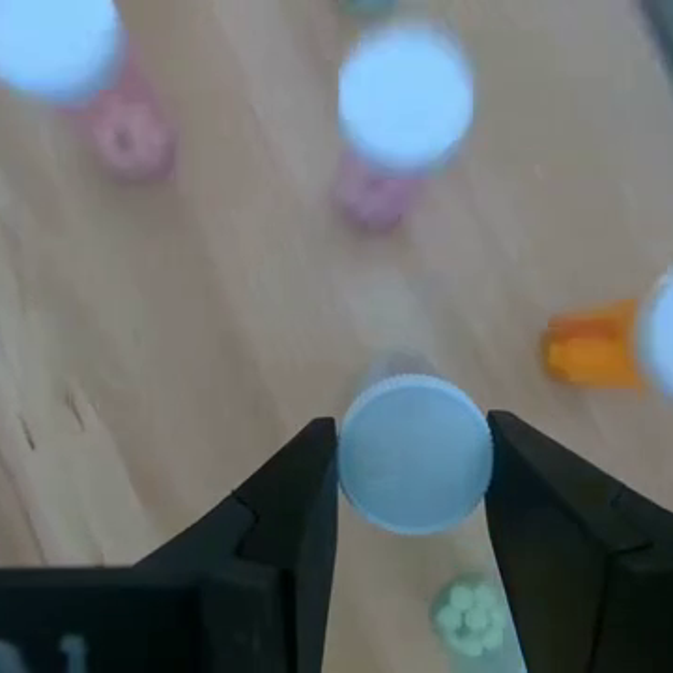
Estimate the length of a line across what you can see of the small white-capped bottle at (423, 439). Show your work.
Actual span ≈ 2.5 cm
Endpoints: (370, 520), (457, 389)
Span in pixels = √((457 - 370)² + (520 - 389)²) = 157 px
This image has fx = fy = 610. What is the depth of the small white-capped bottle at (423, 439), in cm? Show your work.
Depth = focal length · actual span / span in pixels = 610 · 2.5 / 157 = 9.7 cm
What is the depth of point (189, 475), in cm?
17.0
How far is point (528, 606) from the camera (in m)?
0.083
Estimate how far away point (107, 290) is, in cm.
17.3
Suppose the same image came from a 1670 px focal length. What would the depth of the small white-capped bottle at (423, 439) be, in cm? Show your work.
Depth = focal length · actual span / span in pixels = 1670 · 2.5 / 157 = 26.6 cm
